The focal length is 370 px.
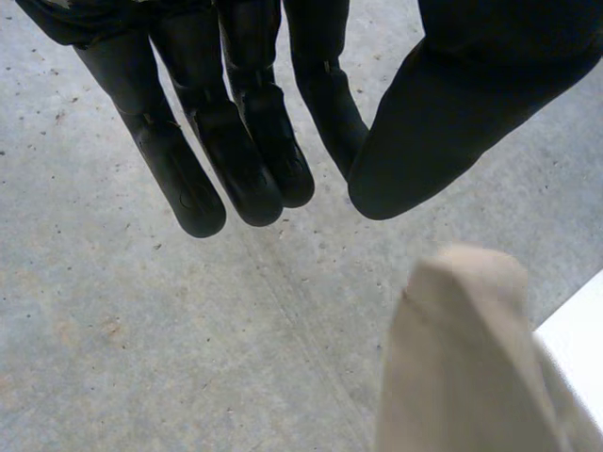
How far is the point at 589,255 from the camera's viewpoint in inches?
31.41

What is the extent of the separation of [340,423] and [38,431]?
0.430 meters

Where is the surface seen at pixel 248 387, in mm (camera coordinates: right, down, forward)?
(-84, 246, 572)

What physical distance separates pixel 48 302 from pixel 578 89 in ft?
4.069

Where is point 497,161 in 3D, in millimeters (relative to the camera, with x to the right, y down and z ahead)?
(432, -150, 813)

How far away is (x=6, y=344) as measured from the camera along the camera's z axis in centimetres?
51.6

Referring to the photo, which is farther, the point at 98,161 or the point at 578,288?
the point at 578,288

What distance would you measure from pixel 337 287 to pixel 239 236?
0.192 meters

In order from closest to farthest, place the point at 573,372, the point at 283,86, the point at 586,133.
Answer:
the point at 573,372 < the point at 283,86 < the point at 586,133

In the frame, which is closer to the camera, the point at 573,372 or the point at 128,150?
the point at 573,372

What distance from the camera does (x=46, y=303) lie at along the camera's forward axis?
1.774 feet

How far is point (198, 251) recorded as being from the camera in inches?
24.16

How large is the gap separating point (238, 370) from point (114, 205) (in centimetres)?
33.4

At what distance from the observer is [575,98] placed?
924 millimetres

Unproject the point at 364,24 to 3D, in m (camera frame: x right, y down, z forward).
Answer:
(0.140, -0.464, 0.833)

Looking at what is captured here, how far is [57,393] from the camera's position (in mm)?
513

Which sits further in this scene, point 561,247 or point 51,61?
point 561,247

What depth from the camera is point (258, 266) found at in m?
0.629

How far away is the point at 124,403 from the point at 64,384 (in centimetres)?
8.7

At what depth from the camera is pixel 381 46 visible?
827mm

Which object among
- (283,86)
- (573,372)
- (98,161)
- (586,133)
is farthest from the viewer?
(586,133)

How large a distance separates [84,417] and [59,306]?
0.162 m

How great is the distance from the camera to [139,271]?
58.4 cm
